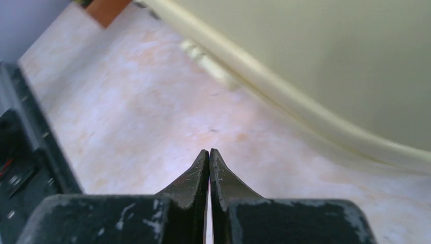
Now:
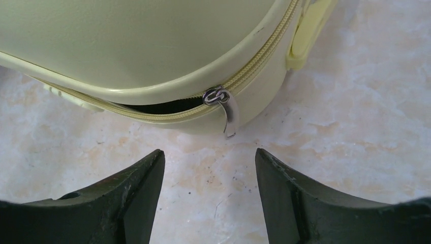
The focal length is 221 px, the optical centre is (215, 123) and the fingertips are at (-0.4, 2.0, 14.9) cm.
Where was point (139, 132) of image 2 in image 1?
[265, 135]
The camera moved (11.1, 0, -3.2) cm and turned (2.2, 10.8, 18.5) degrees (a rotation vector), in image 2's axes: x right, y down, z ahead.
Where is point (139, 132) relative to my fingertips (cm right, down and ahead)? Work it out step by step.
Same point in image 1: (265, 135)
Lens distortion: small
Corrected for the turn = (265, 135) rotated by (-2.2, -10.8, -18.5) degrees = (226, 133)
Disparity in x = 226 - 139 = 87 px
Pixels from centre = 226 - 215 = 11 px
Depth = (focal length * move right - pixels from centre * move ahead) / disparity = (221 * 11.1 - 11 * (-3.2)) / 87 = (2453.1 - (-35.2)) / 87 = 2488.3 / 87 = 28.6 cm
Right of the camera = (x - centre x) * depth / focal length = (139 - 215) * 28.6 / 221 = -9.8 cm
Down from the camera = (y - centre y) * depth / focal length = (132 - 123) * 28.6 / 221 = 1.2 cm
From the fingertips = (right, down, depth) - fingertips = (-9.8, 1.2, 28.6) - (-0.4, 2.0, 14.9) = (-9.4, -0.8, 13.7) cm
If I closed now, would that point be between the fingertips? no
